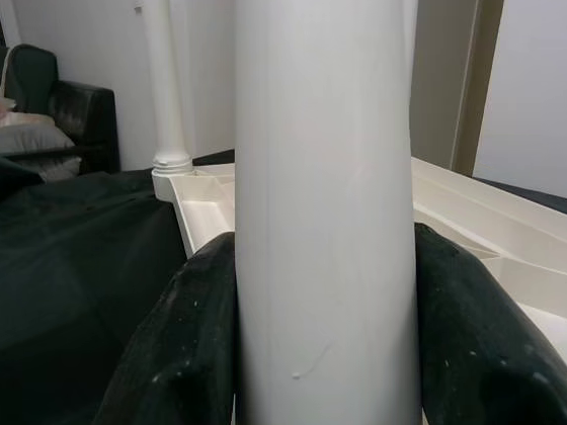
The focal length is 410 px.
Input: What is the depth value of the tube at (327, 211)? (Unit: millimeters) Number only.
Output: 68
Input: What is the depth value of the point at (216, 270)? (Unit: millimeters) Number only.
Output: 71
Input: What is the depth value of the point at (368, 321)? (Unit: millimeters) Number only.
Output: 68
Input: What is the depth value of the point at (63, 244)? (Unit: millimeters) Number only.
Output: 375
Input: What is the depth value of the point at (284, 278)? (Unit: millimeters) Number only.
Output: 69
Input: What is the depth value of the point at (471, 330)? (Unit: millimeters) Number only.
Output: 59
